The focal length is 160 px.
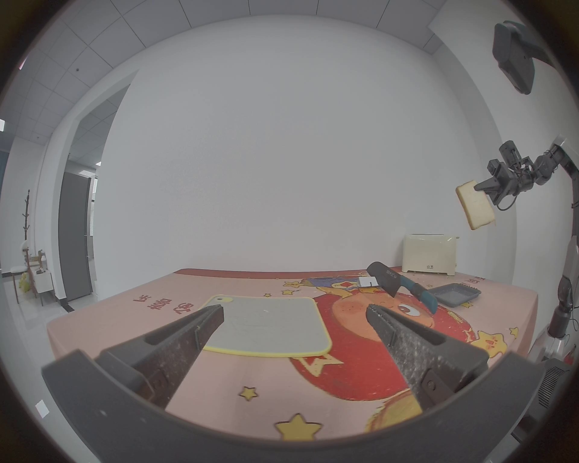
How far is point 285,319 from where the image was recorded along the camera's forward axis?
0.914 ft

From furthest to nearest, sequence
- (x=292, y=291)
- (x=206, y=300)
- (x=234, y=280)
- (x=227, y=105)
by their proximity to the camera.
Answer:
(x=227, y=105), (x=234, y=280), (x=292, y=291), (x=206, y=300)

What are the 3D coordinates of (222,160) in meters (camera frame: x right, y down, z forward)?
(-0.293, -0.314, 0.633)

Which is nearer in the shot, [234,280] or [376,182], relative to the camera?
[234,280]

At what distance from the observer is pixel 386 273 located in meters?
0.40

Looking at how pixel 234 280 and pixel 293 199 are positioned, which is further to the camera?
pixel 293 199

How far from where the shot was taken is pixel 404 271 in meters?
0.55

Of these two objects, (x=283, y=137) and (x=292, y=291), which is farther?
(x=283, y=137)

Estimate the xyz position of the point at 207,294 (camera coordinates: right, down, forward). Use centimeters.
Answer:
(-22.0, 17.3, 38.2)

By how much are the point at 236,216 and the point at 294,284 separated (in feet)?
1.20

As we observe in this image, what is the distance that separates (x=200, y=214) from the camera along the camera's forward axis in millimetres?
636

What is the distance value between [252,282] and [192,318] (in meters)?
0.46

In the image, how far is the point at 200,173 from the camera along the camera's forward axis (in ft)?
2.07

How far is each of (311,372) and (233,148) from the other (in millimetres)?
774

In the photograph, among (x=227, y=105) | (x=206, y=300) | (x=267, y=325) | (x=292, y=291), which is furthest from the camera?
(x=227, y=105)

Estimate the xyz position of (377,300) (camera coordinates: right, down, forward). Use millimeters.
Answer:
(220, 173, 340)

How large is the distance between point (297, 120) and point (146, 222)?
0.89m

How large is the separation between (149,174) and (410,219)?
1340mm

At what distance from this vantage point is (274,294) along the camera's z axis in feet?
1.34

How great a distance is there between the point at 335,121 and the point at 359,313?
771 mm

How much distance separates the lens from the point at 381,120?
63.5cm

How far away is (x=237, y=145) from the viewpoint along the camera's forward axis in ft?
2.07

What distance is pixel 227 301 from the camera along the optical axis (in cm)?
34.6
